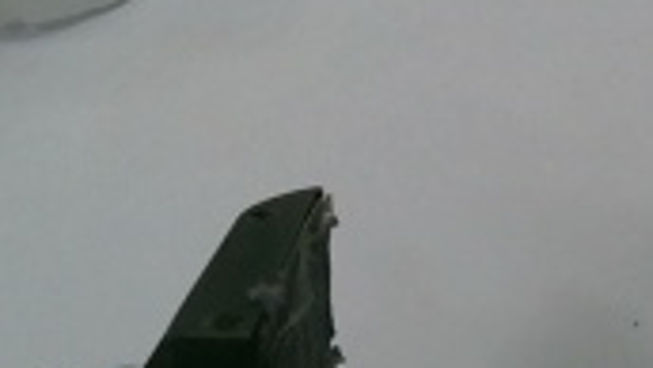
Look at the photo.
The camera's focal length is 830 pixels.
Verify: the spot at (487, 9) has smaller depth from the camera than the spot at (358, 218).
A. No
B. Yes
A
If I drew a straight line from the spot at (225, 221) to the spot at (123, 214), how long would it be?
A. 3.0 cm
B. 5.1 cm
A
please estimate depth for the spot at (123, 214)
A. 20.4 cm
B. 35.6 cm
A
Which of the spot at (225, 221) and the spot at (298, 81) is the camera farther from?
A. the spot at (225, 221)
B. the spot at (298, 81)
B
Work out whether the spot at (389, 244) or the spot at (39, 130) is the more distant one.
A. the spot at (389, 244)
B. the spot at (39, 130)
B
